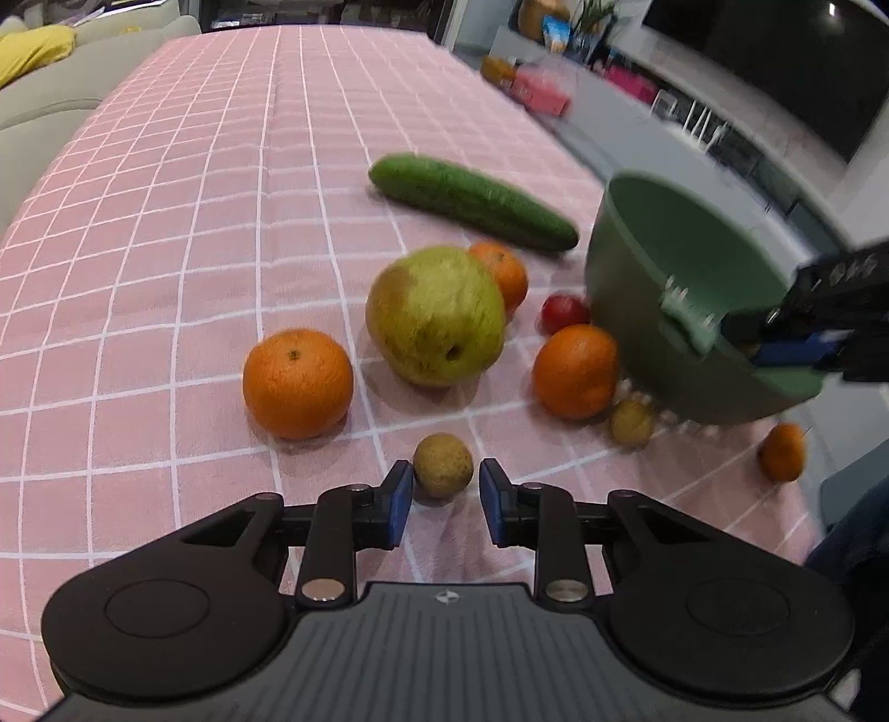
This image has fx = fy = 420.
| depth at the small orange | 23 centimetres |
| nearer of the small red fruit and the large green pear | the large green pear |
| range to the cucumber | 28 centimetres |
